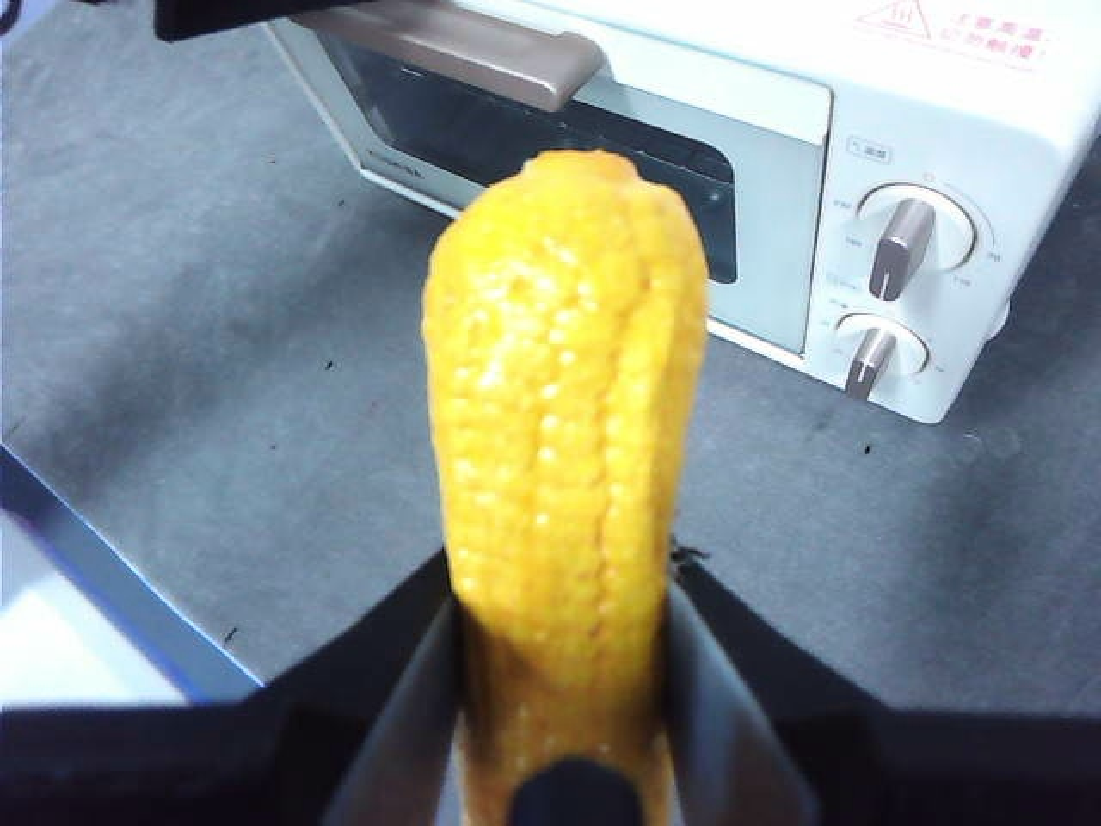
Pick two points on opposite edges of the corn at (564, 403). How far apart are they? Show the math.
True span ≈ 7.9 cm
Endpoints: (564, 152), (564, 756)
Span in pixels = 756 - 152 = 604 px
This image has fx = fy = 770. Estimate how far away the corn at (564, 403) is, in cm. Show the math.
Depth = focal length * true span / span in pixels = 770 * 7.9 / 604 = 10.1 cm
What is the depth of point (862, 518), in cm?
36.2
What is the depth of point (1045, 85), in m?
0.201
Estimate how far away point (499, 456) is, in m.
0.093
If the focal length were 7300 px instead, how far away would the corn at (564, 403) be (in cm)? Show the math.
Depth = focal length * true span / span in pixels = 7300 * 7.9 / 604 = 95.5 cm
